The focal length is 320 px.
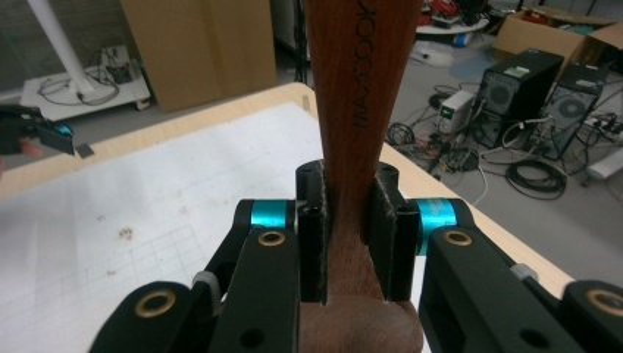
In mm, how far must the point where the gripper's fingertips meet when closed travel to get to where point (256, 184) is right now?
356

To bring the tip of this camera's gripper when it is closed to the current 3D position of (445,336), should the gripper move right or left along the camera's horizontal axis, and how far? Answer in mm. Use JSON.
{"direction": "right", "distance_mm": 18}

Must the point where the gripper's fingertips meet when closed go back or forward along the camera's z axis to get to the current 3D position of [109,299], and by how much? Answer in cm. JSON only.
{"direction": "forward", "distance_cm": 21.9}

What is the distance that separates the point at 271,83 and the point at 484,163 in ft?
4.369

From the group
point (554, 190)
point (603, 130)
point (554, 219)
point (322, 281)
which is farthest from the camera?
point (603, 130)

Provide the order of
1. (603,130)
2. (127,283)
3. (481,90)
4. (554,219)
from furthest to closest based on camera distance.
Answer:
(603,130) → (481,90) → (554,219) → (127,283)

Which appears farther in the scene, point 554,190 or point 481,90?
point 481,90

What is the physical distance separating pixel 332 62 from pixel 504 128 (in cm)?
165.0

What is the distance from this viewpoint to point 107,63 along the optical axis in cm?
194.0

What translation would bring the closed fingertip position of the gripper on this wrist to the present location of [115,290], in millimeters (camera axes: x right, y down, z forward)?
(-219, 116, 227)

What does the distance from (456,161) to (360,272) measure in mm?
1489

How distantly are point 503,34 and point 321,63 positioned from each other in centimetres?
265.4

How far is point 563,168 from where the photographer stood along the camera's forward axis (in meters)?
1.414

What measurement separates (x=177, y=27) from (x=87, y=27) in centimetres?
98.4

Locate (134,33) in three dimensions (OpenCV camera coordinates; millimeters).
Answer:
(-869, -701, 1557)

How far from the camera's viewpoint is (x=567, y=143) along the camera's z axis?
137.3 centimetres

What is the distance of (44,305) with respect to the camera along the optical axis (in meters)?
0.330

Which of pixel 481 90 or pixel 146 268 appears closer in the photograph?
pixel 146 268

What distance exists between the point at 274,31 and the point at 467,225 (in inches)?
98.37

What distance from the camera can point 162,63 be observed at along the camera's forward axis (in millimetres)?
1693

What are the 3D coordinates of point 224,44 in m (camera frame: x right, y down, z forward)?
(-0.488, -0.733, 1.780)

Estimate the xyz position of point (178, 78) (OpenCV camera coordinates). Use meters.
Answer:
(-0.739, -0.541, 1.771)

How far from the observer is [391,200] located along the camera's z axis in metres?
0.080

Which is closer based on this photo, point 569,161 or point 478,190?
point 478,190

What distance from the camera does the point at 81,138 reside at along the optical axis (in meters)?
1.680

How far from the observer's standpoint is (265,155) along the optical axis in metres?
0.508

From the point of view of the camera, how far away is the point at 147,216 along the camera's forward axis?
1.371ft
